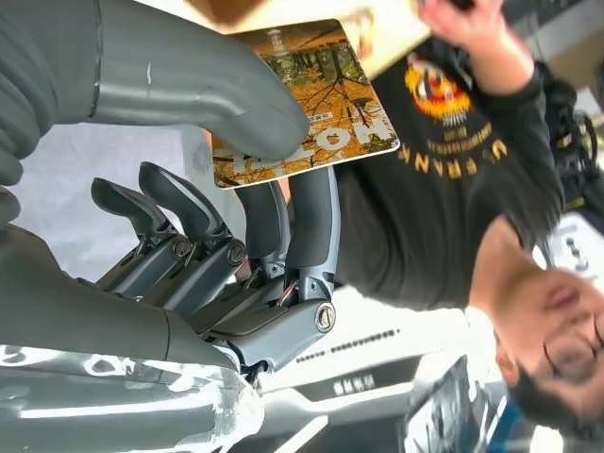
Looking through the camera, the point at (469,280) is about 71.0 cm away.
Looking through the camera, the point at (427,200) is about 71.2 cm away.
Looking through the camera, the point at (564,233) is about 170.7 cm away.
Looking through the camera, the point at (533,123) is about 76.8 cm away.
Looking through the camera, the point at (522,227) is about 73.7 cm away.
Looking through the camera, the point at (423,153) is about 72.8 cm away.
